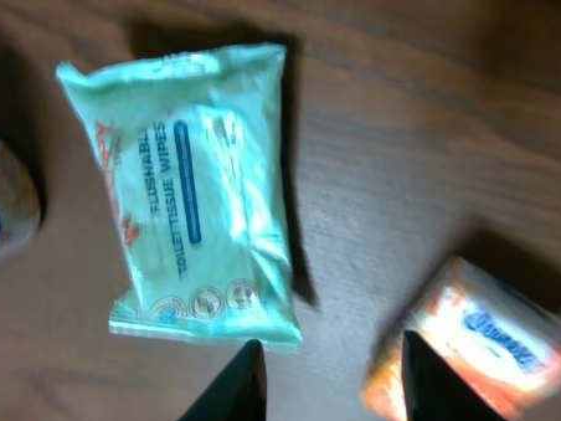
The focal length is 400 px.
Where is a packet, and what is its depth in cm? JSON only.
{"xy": [179, 112], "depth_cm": 14.3}
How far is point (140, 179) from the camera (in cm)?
14.9
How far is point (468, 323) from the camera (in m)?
0.142
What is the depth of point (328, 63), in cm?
15.0
